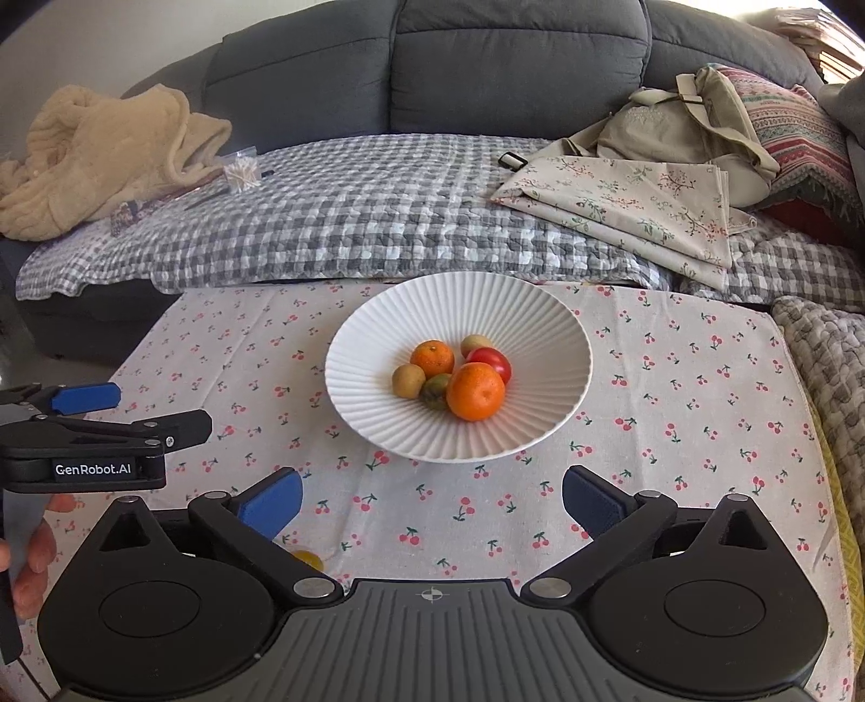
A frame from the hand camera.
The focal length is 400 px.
The cherry-print cloth at pixel <676, 405> should sit in the middle of the final image. Adding canvas is not allowed, only trimming: which side, right or left?
=> Left
If this photo were flipped top-to-bottom, on which side of centre would the cherry-print cloth at pixel <676, 405> be: right or left?
=> Right
Which way must the camera pan, right or left, for the bag at pixel <681, 125> to arrive at the middle of the frame?
=> Right
